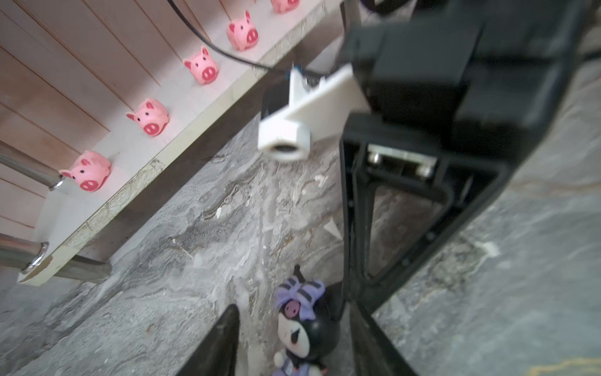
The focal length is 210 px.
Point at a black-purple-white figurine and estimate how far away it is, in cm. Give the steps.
Position in the image: (310, 304)
Endpoints: (278, 320), (339, 323)
Apparent span = sqrt((339 - 278)^2 + (323 - 320)^2) = 61 px
True span ≈ 3.2 cm
Depth = focal length * true span / apparent span = 210 * 3.2 / 61 = 11.0 cm
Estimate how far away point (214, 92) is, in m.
0.232
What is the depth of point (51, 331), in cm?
24.8
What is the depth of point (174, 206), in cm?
26.6
